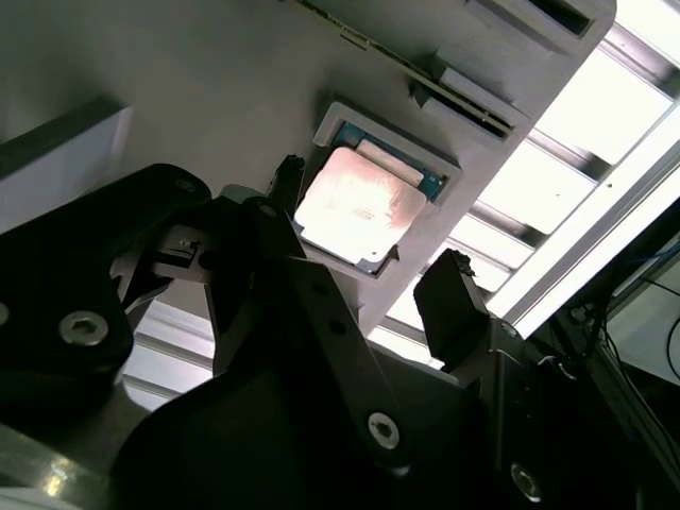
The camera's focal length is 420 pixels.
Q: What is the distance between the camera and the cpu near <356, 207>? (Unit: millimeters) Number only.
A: 168
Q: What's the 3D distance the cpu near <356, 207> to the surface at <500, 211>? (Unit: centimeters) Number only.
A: 7.2
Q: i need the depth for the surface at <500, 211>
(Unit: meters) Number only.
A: 0.193
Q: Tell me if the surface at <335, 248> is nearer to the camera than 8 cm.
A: No.
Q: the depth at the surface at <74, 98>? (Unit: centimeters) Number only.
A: 16.2
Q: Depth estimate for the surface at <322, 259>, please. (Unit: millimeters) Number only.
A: 186
